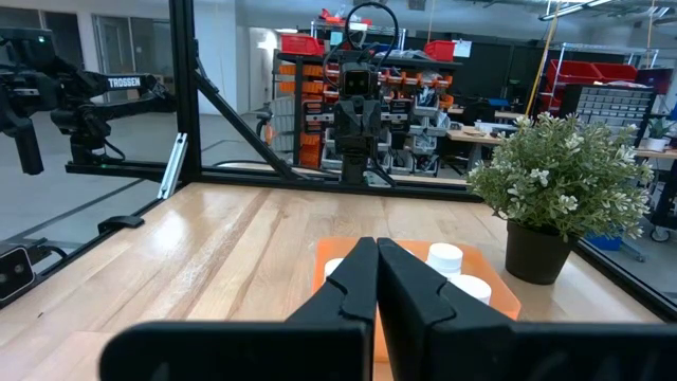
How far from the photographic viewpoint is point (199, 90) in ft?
2.348

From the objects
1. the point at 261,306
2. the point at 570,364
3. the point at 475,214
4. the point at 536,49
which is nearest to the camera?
the point at 570,364

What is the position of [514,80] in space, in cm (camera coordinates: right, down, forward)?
(218.2, -138.7, 422.7)

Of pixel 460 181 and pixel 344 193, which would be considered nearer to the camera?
pixel 344 193

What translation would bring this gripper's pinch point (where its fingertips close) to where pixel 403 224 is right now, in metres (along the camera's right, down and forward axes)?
(0.104, 0.040, 0.504)

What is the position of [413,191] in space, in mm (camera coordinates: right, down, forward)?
(164, -2, 764)

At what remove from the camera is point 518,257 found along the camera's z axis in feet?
1.494

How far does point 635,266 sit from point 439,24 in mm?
3315

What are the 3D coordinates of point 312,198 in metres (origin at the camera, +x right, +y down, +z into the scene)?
(-0.057, 0.013, 0.713)

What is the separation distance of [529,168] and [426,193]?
36.9cm

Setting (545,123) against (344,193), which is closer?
(545,123)

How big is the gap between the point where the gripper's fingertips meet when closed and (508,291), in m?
0.259

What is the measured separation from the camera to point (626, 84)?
7.161 ft

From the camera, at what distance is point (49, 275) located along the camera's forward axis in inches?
15.39

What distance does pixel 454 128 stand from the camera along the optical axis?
267.5cm

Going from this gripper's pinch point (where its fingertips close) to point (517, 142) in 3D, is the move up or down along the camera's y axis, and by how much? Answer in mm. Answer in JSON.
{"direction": "up", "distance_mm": 80}

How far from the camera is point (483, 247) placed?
552mm

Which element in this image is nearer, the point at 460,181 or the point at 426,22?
the point at 460,181

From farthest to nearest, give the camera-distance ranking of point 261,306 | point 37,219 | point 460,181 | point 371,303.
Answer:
point 37,219, point 460,181, point 261,306, point 371,303

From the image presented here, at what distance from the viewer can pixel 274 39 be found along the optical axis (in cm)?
450.6

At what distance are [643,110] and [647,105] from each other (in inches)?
1.46

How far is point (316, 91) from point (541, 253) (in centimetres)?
244.8

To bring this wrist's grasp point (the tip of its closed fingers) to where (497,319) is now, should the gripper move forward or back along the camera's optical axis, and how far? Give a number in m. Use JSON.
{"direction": "back", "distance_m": 0.053}

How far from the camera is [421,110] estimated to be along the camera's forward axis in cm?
233.8

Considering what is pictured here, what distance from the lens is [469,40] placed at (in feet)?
13.536

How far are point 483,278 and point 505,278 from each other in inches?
5.83

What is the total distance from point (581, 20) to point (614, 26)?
1.235 feet
